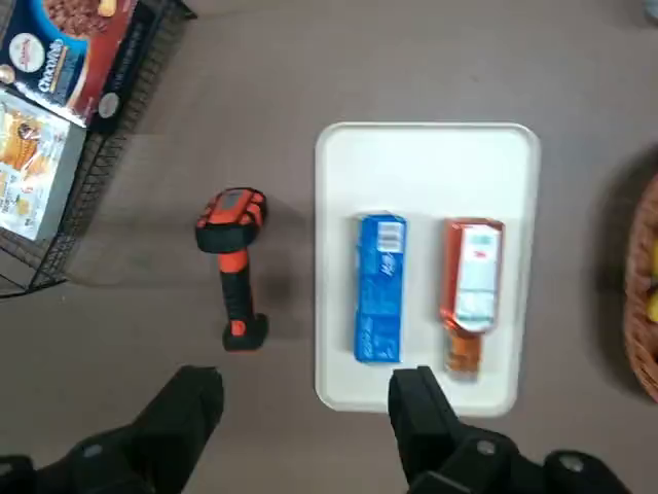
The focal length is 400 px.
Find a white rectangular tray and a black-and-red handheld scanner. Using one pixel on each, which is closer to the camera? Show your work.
White rectangular tray: at (424, 172), depth ≈ 48.9 cm
Black-and-red handheld scanner: at (231, 220), depth ≈ 43.5 cm
Compare the depths: 43.5 < 48.9
Answer: black-and-red handheld scanner
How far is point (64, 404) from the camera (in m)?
0.582
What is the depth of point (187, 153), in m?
0.508
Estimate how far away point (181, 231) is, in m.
0.526
